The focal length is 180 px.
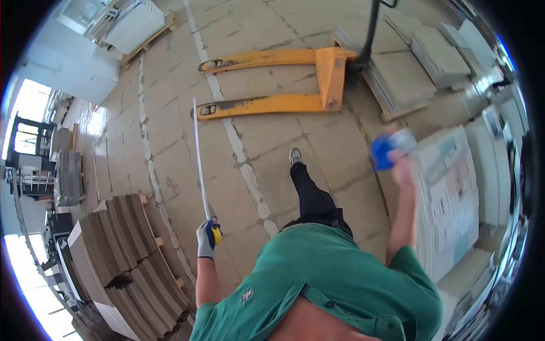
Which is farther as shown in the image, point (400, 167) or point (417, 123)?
point (417, 123)

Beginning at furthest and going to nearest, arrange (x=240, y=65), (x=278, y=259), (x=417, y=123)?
(x=240, y=65) > (x=417, y=123) > (x=278, y=259)

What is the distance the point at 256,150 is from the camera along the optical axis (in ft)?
4.43

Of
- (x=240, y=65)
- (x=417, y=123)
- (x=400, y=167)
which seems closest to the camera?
(x=400, y=167)

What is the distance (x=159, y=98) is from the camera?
1469mm

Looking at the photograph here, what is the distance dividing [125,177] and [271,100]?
5.755 ft

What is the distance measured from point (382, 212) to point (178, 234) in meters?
1.78

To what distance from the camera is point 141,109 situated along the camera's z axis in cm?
150.5

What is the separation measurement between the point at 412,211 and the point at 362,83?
3.979ft

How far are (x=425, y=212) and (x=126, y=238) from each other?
2.15 meters

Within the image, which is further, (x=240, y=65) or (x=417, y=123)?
(x=240, y=65)

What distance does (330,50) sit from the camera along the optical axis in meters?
0.88

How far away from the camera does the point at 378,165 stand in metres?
0.39

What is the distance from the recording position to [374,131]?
1.21 m

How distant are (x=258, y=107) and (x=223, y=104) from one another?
0.986 feet

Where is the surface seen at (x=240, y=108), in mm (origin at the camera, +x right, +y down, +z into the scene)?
(-204, -529, 1321)

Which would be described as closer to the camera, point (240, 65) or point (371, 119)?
point (371, 119)

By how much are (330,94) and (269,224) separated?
3.543 ft

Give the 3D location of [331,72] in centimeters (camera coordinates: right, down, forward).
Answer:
(44.5, -69.6, 98.4)

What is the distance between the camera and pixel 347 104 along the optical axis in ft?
4.05

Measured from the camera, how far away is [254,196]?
135.7cm

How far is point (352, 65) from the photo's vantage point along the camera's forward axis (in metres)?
0.94

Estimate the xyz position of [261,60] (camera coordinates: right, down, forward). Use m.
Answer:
(-0.039, -1.014, 1.310)
